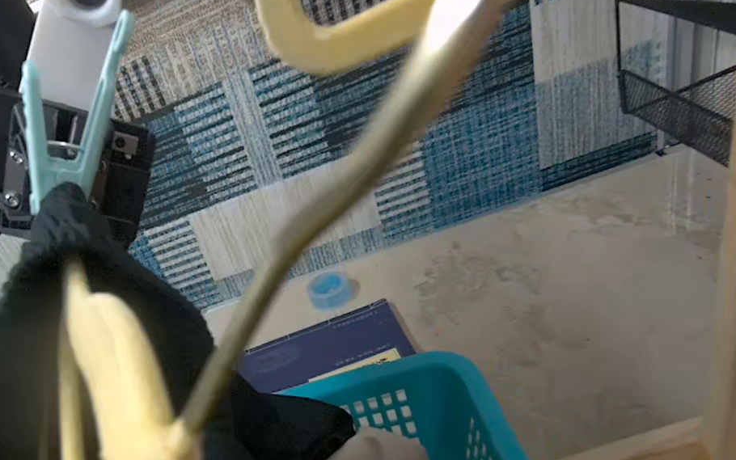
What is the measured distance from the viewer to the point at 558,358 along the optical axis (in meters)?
0.538

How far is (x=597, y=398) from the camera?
19.51 inches

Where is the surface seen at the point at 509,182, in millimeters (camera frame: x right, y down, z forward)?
(174, -54, 835)

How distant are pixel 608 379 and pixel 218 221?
495mm

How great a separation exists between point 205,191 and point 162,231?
0.289 feet

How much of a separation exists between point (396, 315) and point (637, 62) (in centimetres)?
39.8

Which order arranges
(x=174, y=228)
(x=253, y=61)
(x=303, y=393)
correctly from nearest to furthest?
(x=303, y=393) → (x=253, y=61) → (x=174, y=228)

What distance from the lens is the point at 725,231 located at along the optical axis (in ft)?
1.033

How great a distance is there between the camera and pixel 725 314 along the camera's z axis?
1.086 feet

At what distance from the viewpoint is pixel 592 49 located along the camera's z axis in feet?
2.563

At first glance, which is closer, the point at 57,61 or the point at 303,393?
the point at 57,61

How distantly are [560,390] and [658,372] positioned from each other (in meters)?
0.070

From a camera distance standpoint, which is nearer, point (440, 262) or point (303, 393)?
point (303, 393)

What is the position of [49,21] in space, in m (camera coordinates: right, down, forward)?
(-0.152, -0.096, 0.246)

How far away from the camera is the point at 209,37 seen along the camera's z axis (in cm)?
66.5

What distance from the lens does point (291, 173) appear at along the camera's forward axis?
0.761 meters

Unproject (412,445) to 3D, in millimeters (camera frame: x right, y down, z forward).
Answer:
(29, 139, 386)

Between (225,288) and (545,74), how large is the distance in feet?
1.598

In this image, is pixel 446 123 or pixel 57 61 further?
pixel 446 123

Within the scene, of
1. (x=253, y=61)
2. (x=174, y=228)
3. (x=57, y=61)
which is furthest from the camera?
(x=174, y=228)

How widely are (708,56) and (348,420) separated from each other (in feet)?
1.843

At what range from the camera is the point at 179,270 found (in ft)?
2.587

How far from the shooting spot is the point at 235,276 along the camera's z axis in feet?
2.664
